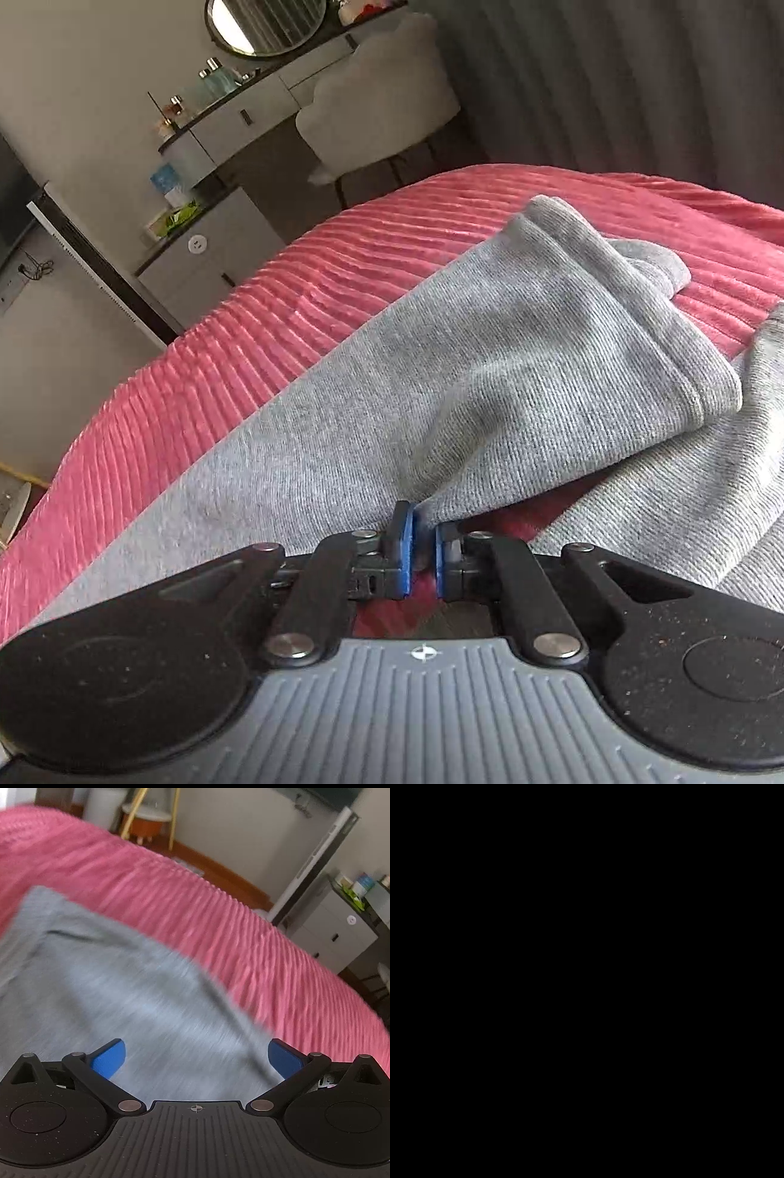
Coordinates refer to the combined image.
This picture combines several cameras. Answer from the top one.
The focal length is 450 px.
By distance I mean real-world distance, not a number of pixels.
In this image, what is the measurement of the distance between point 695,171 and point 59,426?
235.4 centimetres

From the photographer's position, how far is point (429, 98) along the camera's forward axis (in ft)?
3.204

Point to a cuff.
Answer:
(617, 291)

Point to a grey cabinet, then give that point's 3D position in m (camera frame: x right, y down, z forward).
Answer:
(205,253), at (-0.539, -0.400, 1.181)

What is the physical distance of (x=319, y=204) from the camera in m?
1.317

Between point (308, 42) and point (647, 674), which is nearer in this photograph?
point (647, 674)

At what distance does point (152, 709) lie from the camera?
0.039 m

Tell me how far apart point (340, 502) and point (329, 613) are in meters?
0.117

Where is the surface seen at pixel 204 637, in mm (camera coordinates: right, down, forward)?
(-29, 36, 56)

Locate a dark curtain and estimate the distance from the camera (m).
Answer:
(688, 89), 0.553 m

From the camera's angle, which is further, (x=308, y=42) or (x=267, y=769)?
(x=308, y=42)

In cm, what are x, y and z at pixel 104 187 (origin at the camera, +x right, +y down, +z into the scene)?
(-102.6, -72.9, 124.2)

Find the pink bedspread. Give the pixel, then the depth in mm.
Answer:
(274,318), 332 mm

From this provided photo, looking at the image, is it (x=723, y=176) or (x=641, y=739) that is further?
(x=723, y=176)

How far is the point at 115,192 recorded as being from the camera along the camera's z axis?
1.266 m

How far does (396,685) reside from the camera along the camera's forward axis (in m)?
0.048

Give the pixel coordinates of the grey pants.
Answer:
(478, 386)

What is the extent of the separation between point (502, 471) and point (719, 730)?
0.100 meters

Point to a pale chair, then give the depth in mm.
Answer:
(383, 89), 916 mm

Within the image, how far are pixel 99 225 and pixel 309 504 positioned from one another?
1633 mm

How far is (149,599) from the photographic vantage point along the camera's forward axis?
6.4cm

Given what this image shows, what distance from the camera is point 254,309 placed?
361mm

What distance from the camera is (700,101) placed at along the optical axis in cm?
55.2
